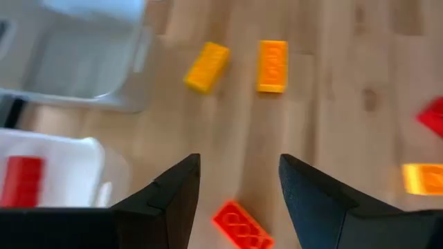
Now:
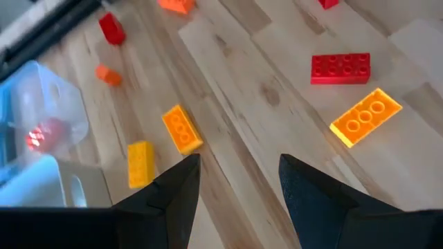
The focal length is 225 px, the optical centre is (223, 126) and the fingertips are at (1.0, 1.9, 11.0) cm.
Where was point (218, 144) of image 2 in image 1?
[294, 103]
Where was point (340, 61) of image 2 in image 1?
out of view
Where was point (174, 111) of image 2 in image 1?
[277, 45]
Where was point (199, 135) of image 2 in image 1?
[287, 82]
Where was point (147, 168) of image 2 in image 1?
[213, 76]
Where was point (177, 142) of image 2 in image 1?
[261, 74]
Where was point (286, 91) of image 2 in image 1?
[388, 107]
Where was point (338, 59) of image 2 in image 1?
out of view
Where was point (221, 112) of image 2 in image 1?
[315, 81]
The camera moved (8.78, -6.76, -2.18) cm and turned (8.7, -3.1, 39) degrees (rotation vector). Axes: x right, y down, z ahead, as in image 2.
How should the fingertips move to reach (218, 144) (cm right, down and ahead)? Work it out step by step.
Match in image 1: (294, 103)
Lens distortion: small
Corrected for the turn = (294, 103) rotated by (-8.7, 3.1, -39) degrees = (286, 91)
Parallax in x = 286 - 218 = 68 px
Pixels from centre = 286 - 223 = 63 px
Depth = (focal length × move right - pixels from centre × move ahead) / parallax = (225 × 8.78 - 63 × (-2.18)) / 68 = (1975.5 - (-137.34)) / 68 = 2112.84 / 68 = 31.1 cm
Right of the camera = (x - centre x) × depth / focal length = (218 - 223) × 31.1 / 225 = -0.7 cm
Down from the camera = (y - centre y) × depth / focal length = (144 - 126) × 31.1 / 225 = 2.5 cm
From the fingertips = (right, down, depth) - fingertips = (-0.7, 2.5, 31.1) - (1.0, 1.9, 11.0) = (-1.7, 0.6, 20.1) cm
Between the fingers? no
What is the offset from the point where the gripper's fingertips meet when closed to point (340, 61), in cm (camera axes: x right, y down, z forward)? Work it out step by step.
Match in image 1: out of view, so can't triangulate
Depth by eye ≈ 26.4 cm
Right of the camera ≈ 13.9 cm
Down from the camera ≈ -7.8 cm
From the fingertips = (right, down, depth) - fingertips = (13.9, -7.8, 26.4) - (1.0, 1.9, 11.0) = (12.9, -9.7, 15.4) cm
Between the fingers? no
